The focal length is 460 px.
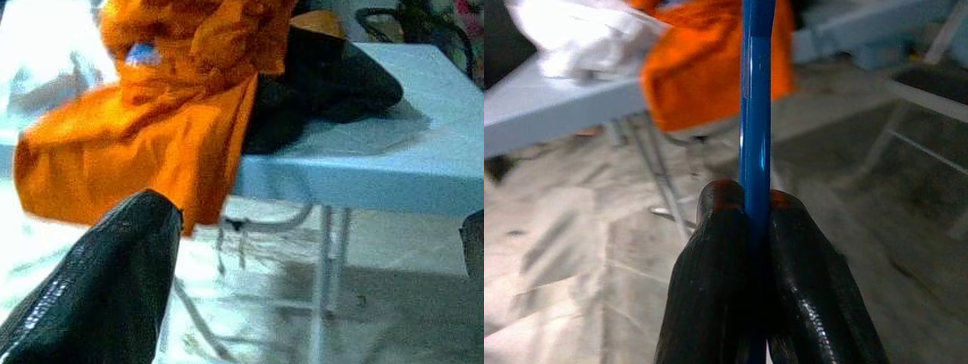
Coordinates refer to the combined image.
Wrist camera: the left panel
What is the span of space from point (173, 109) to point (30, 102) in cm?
14.6

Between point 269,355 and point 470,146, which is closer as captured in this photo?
point 470,146

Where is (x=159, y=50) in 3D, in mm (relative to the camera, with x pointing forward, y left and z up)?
(446, 77, 123)

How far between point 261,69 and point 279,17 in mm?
55

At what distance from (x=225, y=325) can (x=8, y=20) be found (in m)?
0.881

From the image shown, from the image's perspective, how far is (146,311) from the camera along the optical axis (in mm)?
80

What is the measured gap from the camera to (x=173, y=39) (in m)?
0.435

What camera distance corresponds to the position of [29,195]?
0.424 metres

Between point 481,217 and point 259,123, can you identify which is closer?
point 481,217

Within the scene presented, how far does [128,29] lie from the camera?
0.468m

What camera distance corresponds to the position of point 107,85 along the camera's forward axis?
474 millimetres

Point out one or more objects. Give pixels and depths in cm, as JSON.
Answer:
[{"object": "black garment", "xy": [325, 82], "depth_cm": 46.2}, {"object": "table", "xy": [456, 168], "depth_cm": 35.9}]

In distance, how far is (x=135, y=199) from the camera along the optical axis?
0.094 m

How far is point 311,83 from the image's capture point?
458mm

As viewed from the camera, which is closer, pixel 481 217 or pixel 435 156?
pixel 481 217

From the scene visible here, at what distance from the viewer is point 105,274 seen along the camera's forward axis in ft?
0.224

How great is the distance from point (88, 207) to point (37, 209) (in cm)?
4.9

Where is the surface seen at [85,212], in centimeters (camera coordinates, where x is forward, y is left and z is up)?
(41.3, 13.7, -2.8)
